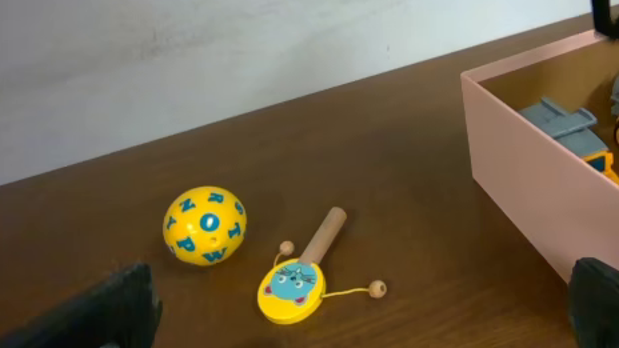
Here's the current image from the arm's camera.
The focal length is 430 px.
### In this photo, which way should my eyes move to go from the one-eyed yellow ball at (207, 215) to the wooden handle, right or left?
Right

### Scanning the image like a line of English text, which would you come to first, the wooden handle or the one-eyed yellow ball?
The one-eyed yellow ball

